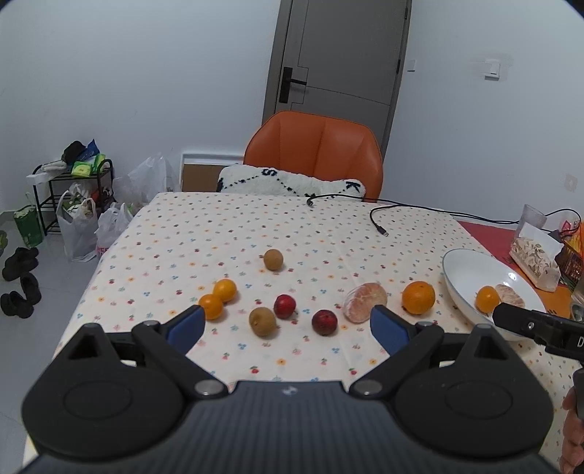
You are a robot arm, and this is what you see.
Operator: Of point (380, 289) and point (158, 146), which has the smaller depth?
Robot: Point (380, 289)
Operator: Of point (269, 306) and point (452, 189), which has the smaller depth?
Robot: Point (269, 306)
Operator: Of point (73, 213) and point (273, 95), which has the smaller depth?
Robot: Point (73, 213)
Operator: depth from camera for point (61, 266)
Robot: 49.3 inches
